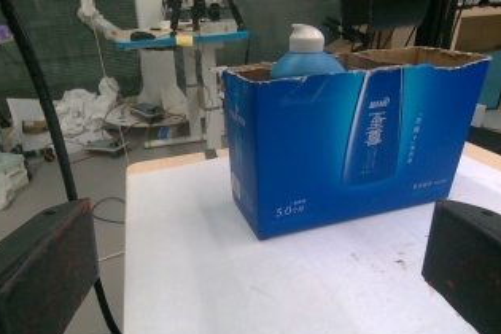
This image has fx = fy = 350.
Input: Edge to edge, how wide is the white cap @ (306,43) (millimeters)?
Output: From the image, the width of the white cap @ (306,43) is estimated at 41 millimeters.
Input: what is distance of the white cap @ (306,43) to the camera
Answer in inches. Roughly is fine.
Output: From where the picture was taken, the white cap @ (306,43) is about 17 inches away.
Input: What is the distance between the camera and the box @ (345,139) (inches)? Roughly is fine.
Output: From the lens, the box @ (345,139) is about 17 inches away.
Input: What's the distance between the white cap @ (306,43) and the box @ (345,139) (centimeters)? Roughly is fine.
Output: The actual distance between the white cap @ (306,43) and the box @ (345,139) is close to 13 centimeters.
